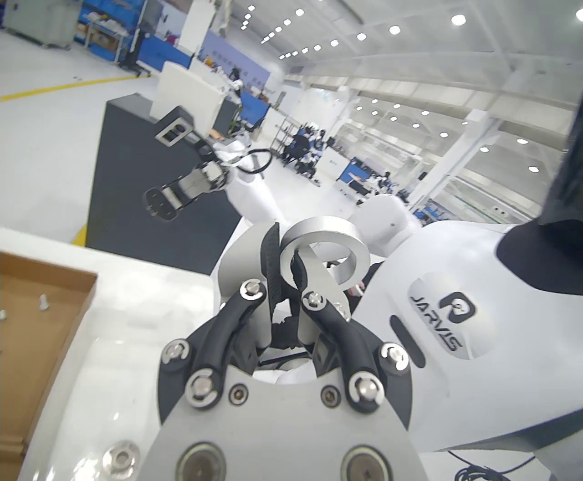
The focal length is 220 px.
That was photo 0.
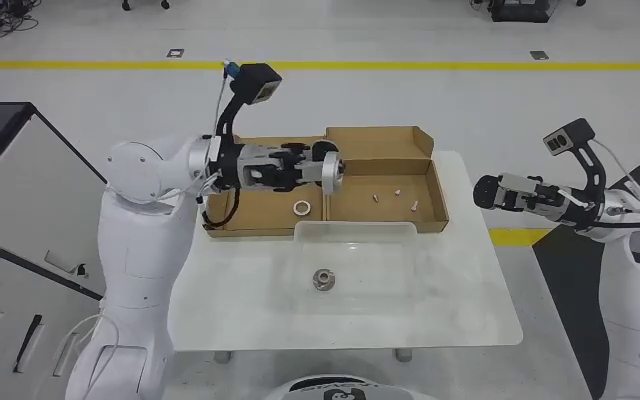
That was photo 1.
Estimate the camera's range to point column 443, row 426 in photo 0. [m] About 0.23 m.
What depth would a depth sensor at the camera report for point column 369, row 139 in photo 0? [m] About 6.88 m.
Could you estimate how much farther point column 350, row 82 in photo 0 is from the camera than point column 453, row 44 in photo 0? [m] About 2.55 m.
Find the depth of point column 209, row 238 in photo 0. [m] About 1.36 m.
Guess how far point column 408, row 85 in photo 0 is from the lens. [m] About 6.04 m.
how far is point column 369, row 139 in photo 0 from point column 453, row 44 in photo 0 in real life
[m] About 2.97 m.
